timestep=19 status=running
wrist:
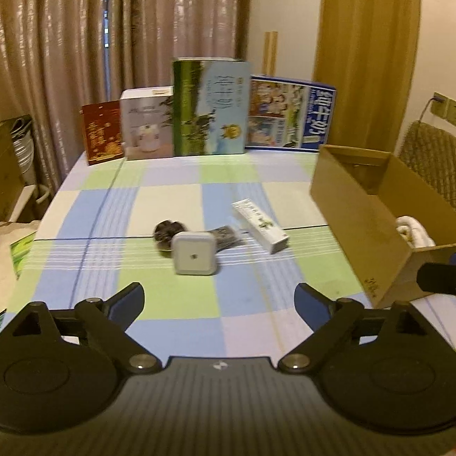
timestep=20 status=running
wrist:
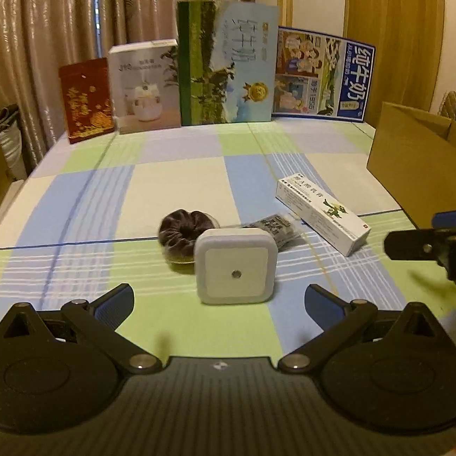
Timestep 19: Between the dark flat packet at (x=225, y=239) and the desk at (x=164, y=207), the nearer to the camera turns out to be the dark flat packet.
